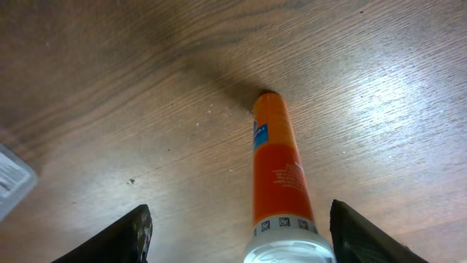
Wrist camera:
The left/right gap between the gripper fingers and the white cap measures 24 millimetres to the right.
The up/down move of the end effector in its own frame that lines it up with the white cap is 5 millimetres down.
